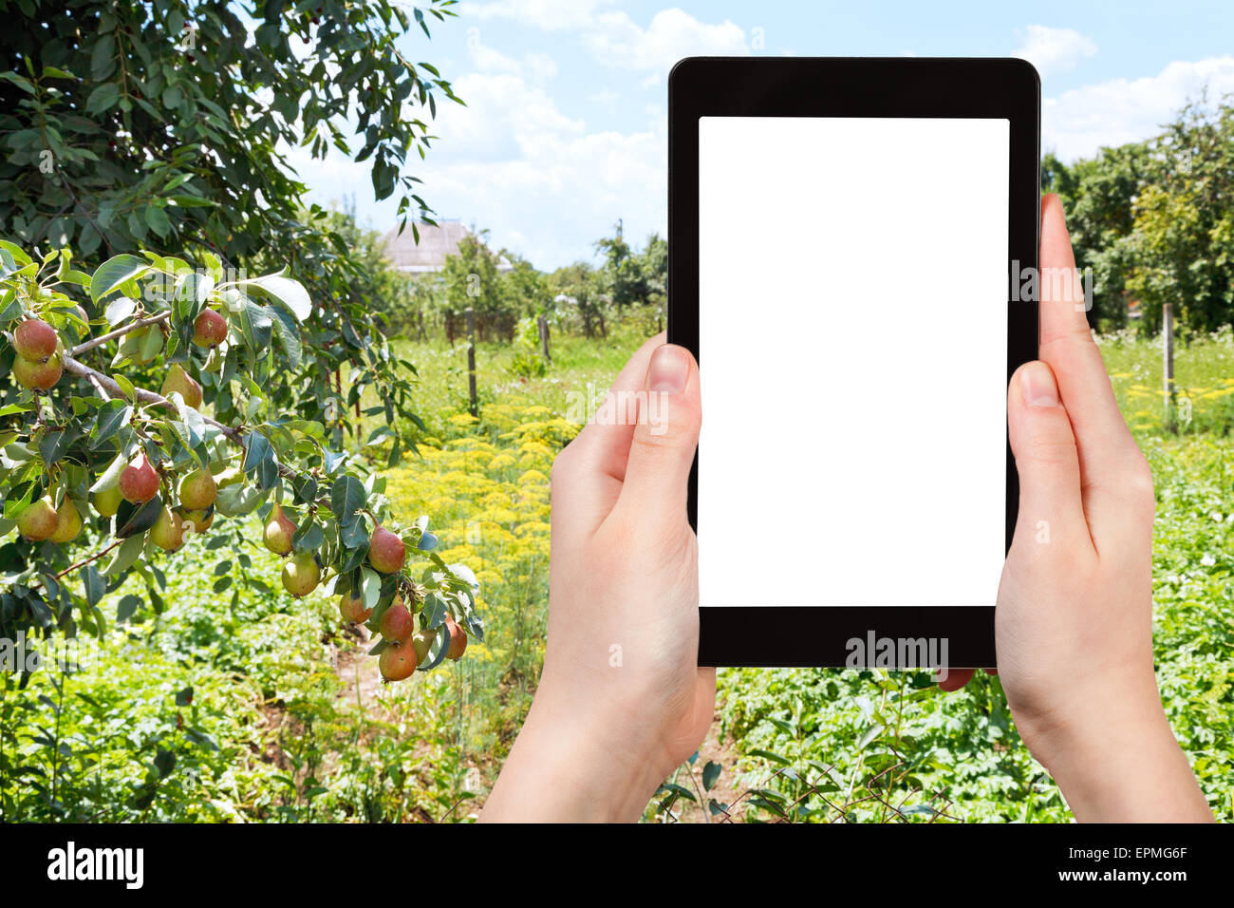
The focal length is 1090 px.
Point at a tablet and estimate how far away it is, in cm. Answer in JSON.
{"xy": [851, 349], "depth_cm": 36.1}
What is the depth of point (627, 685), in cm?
36.0
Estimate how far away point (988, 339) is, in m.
0.363
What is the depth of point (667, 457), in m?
0.349
